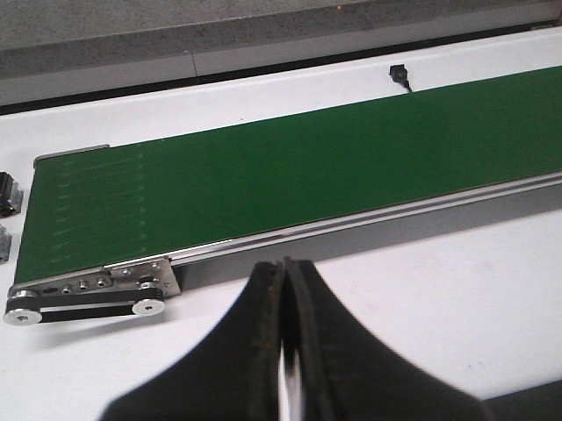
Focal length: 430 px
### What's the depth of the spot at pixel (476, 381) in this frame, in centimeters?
The distance from the camera to the spot at pixel (476, 381) is 36.4 cm.

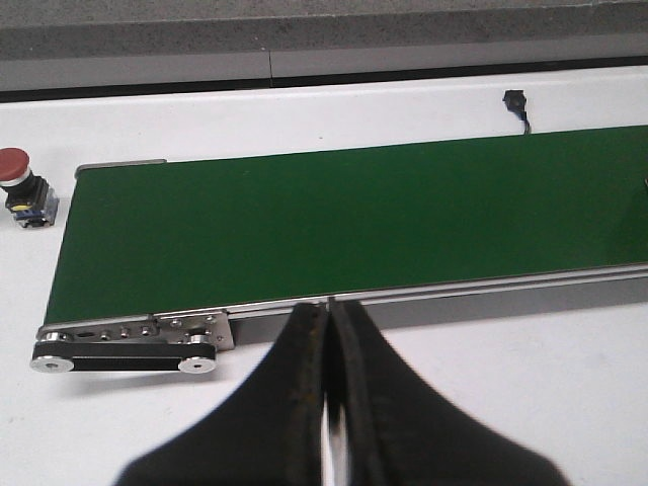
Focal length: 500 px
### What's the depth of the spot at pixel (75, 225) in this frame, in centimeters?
The distance from the camera to the spot at pixel (75, 225) is 40.2 cm.

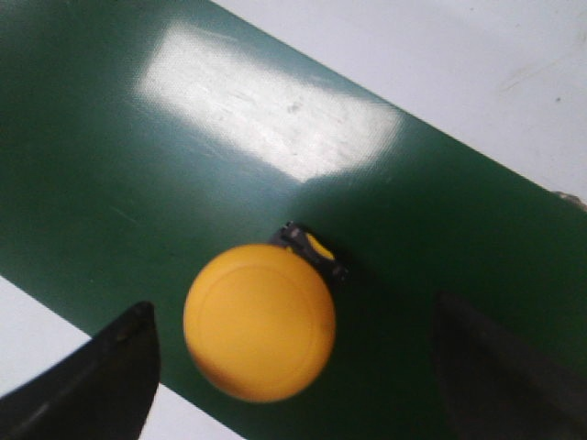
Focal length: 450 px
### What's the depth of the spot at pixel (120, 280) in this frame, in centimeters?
The distance from the camera to the spot at pixel (120, 280) is 19.2 cm.

